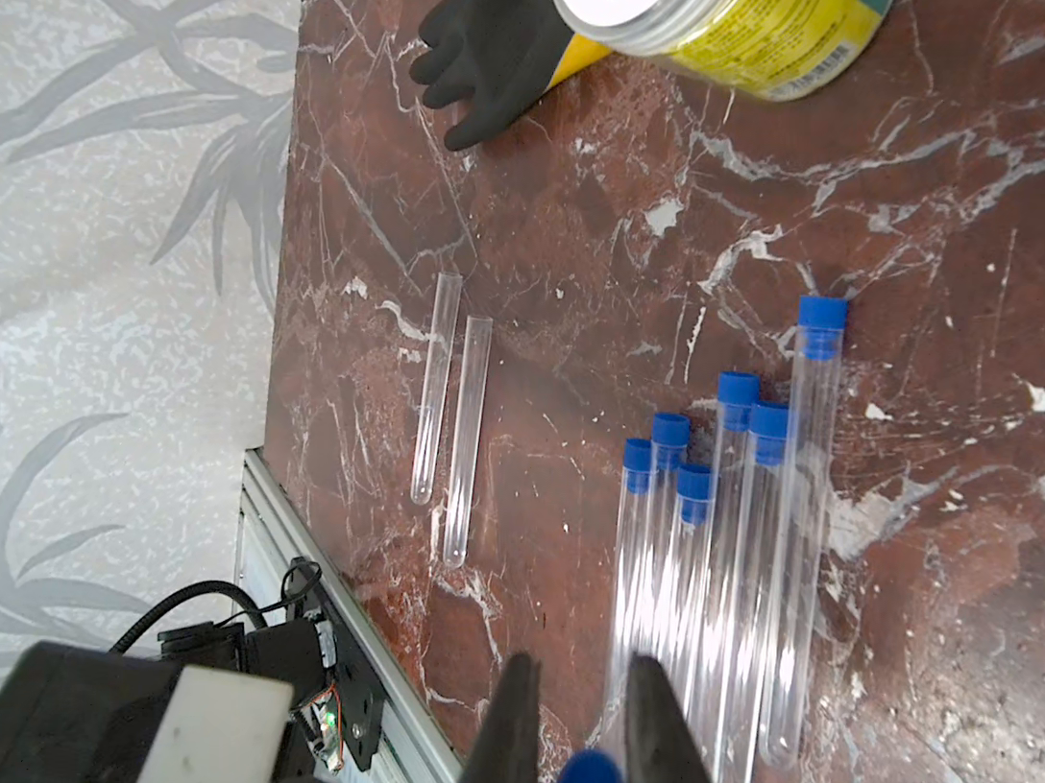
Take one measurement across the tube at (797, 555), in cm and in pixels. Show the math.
Physical span ≈ 16.2 cm
Endpoints: (776, 765), (825, 298)
Apparent span = sqrt((825 - 776)^2 + (765 - 298)^2) = 470 px
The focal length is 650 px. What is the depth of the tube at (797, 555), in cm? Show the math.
Distance = focal length * physical span / apparent span = 650 * 16.2 / 470 = 22.4 cm
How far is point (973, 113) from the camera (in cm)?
19.6
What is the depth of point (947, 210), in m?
0.201
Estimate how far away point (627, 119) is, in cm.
30.7
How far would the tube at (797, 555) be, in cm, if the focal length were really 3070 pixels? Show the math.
Distance = focal length * physical span / apparent span = 3070 * 16.2 / 470 = 105.8 cm
